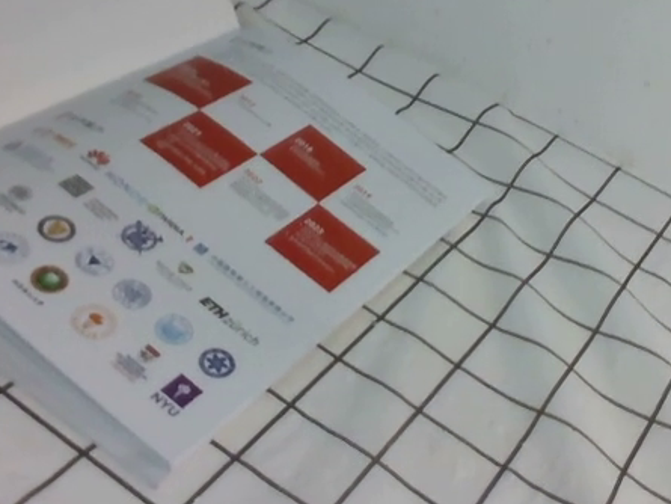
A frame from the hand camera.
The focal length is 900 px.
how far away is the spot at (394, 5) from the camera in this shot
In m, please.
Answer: About 0.626 metres.
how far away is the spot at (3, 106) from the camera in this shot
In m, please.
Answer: About 0.491 metres.
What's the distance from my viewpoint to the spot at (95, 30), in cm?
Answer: About 53.6 centimetres.
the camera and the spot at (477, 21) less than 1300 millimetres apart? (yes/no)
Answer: Yes.
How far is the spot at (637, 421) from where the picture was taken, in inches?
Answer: About 17.7 inches.
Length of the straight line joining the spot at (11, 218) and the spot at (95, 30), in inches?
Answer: About 5.8 inches.
